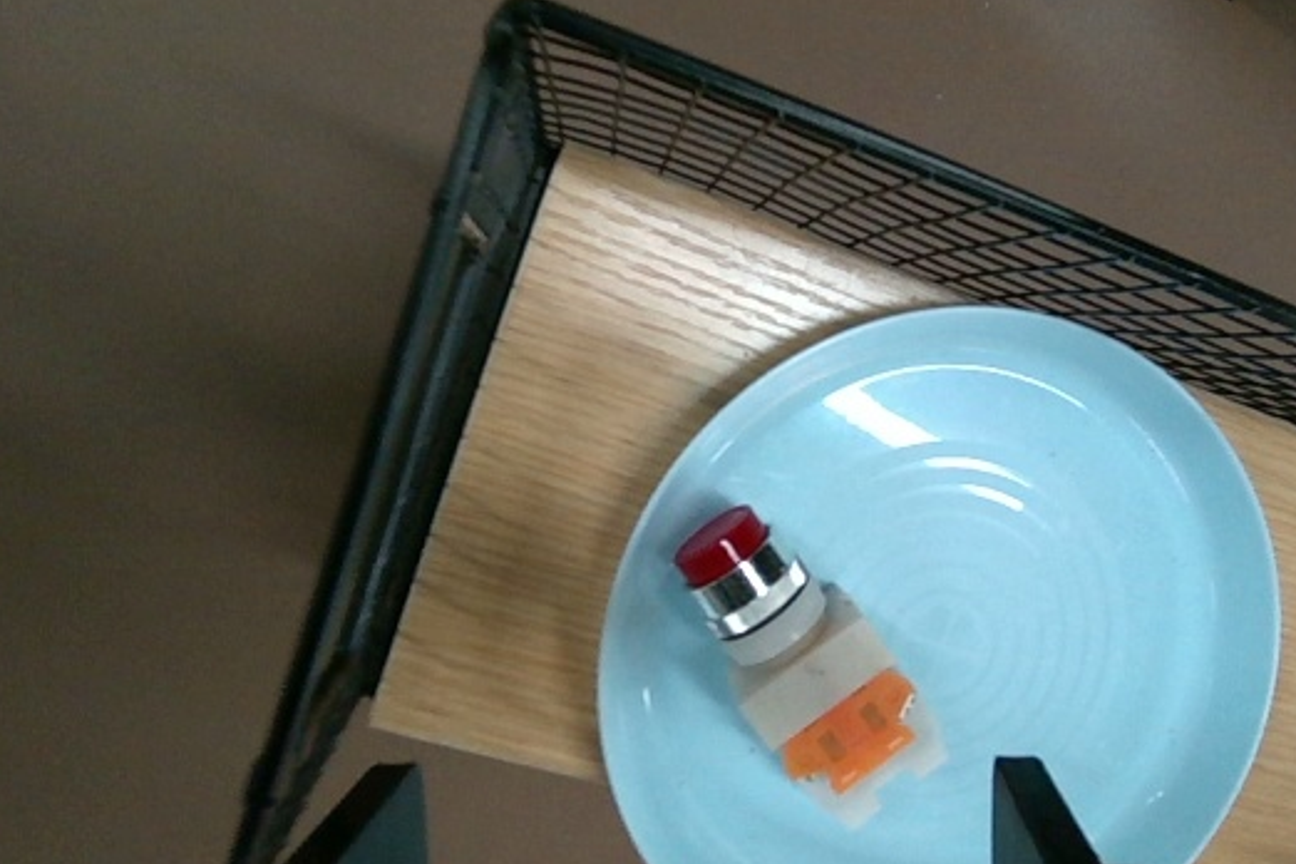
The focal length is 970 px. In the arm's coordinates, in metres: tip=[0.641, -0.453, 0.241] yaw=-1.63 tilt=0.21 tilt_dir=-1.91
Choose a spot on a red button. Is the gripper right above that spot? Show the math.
Red button: pixel (726, 542)
Spot straight below the gripper: (671, 624)
Offset right in the picture ≈ 0.012 m
Offset up in the picture ≈ 0.025 m
Picture right, in the arm's axes = (cos(yaw), sin(yaw)) = (cos(-1.63), sin(-1.63)) = (-0.059, -0.998)
Picture up, in the arm's axes = (-sin(yaw), cos(yaw)) = (0.998, -0.059)
Move = offset right * picture right + offset up * picture up = 0.012 * (-0.059, -0.998) + 0.025 * (0.998, -0.059) = (0.024, -0.013) m
New position = tip + move = (0.641, -0.453) + (0.024, -0.013) = (0.665, -0.466) m
Length of the move = sqrt(0.024^2 + (-0.013)^2) = 0.027 m
Lined up (within 0.02 m)? 0.027 >= 0.02, so no
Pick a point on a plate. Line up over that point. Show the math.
Plate: pixel (1034, 512)
Spot straight below the gripper: (671, 624)
Offset right in the picture ≈ 0.101 m
Offset up in the picture ≈ 0.020 m
Picture right, in the arm's axes = (cos(yaw), sin(yaw)) = (cos(-1.63), sin(-1.63)) = (-0.059, -0.998)
Picture up, in the arm's axes = (-sin(yaw), cos(yaw)) = (0.998, -0.059)
Move = offset right * picture right + offset up * picture up = 0.101 * (-0.059, -0.998) + 0.020 * (0.998, -0.059) = (0.014, -0.102) m
New position = tip + move = (0.641, -0.453) + (0.014, -0.102) = (0.655, -0.555) m
Length of the move = sqrt(0.014^2 + (-0.102)^2) = 0.103 m
Lined up already (within 0.02 m)? 0.103 >= 0.02, so no
